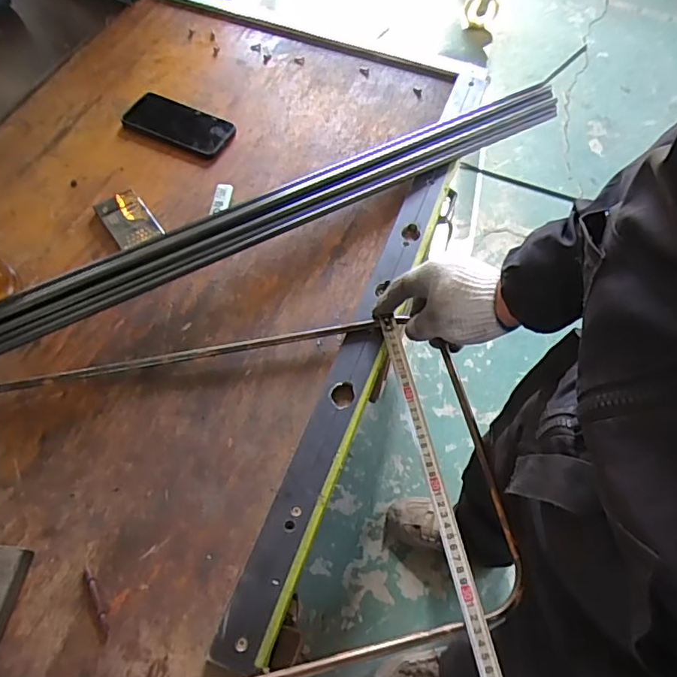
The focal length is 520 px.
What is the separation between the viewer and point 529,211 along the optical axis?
178.5 centimetres

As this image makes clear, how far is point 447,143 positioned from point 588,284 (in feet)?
1.830

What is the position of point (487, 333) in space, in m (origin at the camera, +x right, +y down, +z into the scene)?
(0.151, -0.005, 0.526)

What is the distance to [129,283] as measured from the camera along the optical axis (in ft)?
1.960

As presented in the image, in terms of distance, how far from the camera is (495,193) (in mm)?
1836

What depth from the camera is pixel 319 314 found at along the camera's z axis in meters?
0.644

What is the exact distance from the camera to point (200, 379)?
0.601 meters

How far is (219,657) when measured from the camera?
17.81 inches

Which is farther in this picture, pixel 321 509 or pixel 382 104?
pixel 382 104

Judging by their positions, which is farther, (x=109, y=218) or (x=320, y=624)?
(x=320, y=624)

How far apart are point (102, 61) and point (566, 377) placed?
93.3 cm

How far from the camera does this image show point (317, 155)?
2.590ft

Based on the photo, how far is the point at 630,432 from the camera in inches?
9.06

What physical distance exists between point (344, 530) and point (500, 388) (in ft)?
1.835

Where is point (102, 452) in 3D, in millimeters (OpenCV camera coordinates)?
(-246, 119, 551)

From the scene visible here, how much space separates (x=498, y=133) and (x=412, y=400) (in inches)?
18.84

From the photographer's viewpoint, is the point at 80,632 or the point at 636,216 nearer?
the point at 636,216

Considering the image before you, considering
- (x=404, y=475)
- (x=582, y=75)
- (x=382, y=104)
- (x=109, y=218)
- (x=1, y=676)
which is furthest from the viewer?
(x=582, y=75)

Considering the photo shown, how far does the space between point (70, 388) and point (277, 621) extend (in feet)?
1.100

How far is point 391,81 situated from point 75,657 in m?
0.889

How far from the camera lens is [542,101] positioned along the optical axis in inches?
33.50

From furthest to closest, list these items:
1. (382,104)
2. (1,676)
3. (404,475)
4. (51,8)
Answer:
(404,475) > (51,8) > (382,104) > (1,676)

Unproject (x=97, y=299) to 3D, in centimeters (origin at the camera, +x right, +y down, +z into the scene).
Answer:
(-26.6, -4.3, 58.3)
